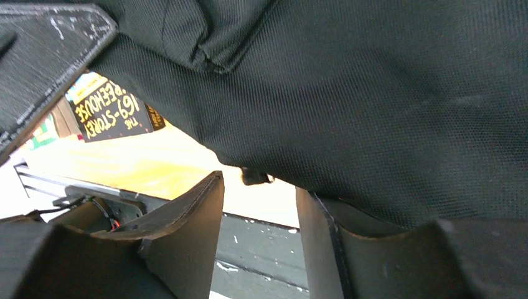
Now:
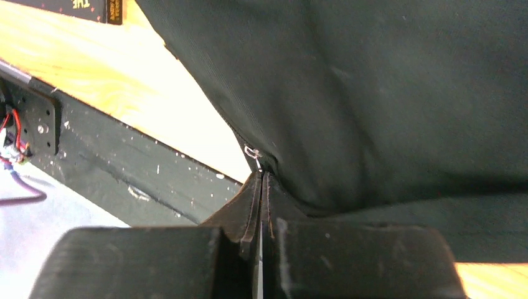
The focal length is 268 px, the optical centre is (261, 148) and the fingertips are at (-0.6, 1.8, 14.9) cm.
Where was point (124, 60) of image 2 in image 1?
[177, 153]
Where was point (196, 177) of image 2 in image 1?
[271, 238]
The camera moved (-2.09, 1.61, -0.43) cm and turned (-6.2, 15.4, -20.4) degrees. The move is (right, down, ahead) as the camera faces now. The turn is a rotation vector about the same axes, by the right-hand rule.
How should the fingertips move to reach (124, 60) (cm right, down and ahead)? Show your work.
Same point in image 1: (177, 153)
Lens distortion: small
Without the rotation = (177, 153) rotated by (6.2, -15.4, 20.4) degrees = (98, 75)
Shift in x = 98 - 124 = -26 px
Pixels from centre = 98 - 261 = -163 px
Depth = (focal length * move right - pixels from centre * move ahead) / shift = (268 * (-2.09) - (-163) * (-0.43)) / (-26) = (-560.12 - 70.09) / (-26) = -630.21 / (-26) = 24.2 cm
Right of the camera = (x - centre x) * depth / focal length = (124 - 261) * 24.2 / 268 = -12.4 cm
Down from the camera = (y - centre y) * depth / focal length = (60 - 148) * 24.2 / 268 = -7.9 cm
From the fingertips = (right, down, depth) - fingertips = (-12.4, -7.9, 24.2) - (-0.6, 1.8, 14.9) = (-11.8, -9.7, 9.3) cm
Would the fingertips close on that exact spot? no
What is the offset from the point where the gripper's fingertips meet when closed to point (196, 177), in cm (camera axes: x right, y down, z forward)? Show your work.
Same point in image 1: (271, 238)
Lens distortion: small
Without the rotation = (271, 238) rotated by (6.2, -15.4, 20.4) degrees = (172, 195)
Shift in x = 172 - 196 = -24 px
Pixels from centre = 172 - 261 = -89 px
Depth = (focal length * move right - pixels from centre * move ahead) / shift = (268 * (-2.09) - (-89) * (-0.43)) / (-24) = (-560.12 - 38.27) / (-24) = -598.39 / (-24) = 24.9 cm
Right of the camera = (x - centre x) * depth / focal length = (196 - 261) * 24.9 / 268 = -6.0 cm
Down from the camera = (y - centre y) * depth / focal length = (177 - 148) * 24.9 / 268 = 2.7 cm
From the fingertips = (right, down, depth) - fingertips = (-6.0, 2.7, 24.9) - (-0.6, 1.8, 14.9) = (-5.4, 0.9, 10.0) cm
Would the fingertips close on that exact spot? no
